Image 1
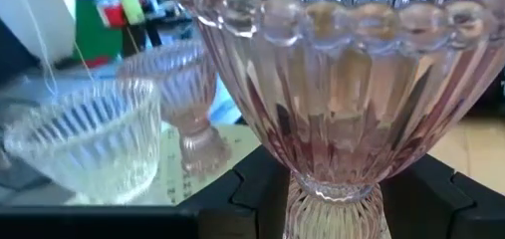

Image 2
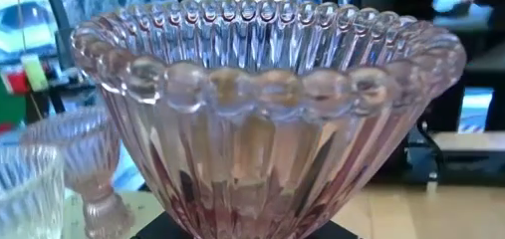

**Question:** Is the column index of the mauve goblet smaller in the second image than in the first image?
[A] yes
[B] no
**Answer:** [A] yes

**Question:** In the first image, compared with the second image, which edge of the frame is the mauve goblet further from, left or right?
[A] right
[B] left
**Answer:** [B] left

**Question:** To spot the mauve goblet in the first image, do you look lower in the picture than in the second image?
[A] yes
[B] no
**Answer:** [B] no

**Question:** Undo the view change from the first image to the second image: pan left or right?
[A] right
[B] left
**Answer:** [B] left

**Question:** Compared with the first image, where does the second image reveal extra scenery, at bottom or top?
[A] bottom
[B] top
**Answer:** [B] top

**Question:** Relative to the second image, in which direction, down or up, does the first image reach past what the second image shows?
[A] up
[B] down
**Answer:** [B] down

